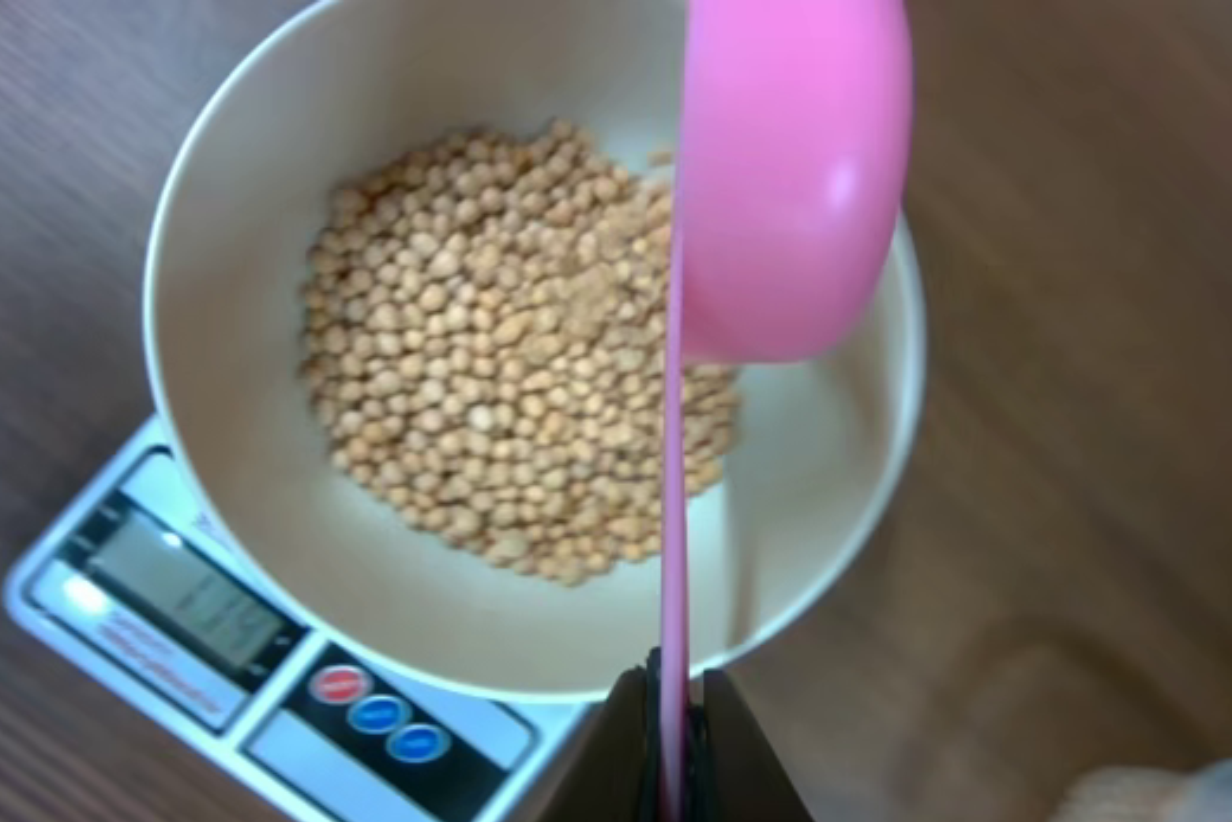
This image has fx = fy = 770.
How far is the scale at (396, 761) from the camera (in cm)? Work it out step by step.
Physical size ~ 15.2 cm
Opposite edges: (65, 512), (507, 808)
Size in pixels = sqrt((507 - 65)**2 + (808 - 512)**2) = 532 px
Distance from the camera = focal length * physical size / size in pixels = 770 * 15.2 / 532 = 22.0 cm
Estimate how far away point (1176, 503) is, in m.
0.331
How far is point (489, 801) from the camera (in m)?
0.230
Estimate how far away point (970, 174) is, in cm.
32.4
